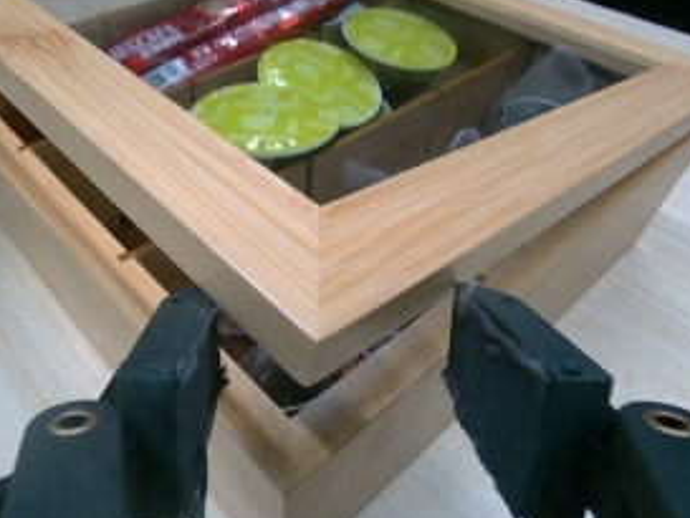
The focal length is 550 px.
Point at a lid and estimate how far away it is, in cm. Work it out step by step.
Location: (390, 36)
Endpoints: (342, 25), (455, 54)
Span in pixels = sqrt((455 - 342)**2 + (54 - 25)**2) = 117 px
True span ~ 5.2 cm
Depth = focal length * true span / span in pixels = 550 * 5.2 / 117 = 24.4 cm
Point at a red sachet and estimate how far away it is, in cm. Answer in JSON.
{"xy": [223, 11], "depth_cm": 26.5}
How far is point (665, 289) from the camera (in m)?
0.250
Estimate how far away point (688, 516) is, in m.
0.051
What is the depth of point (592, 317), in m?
0.238
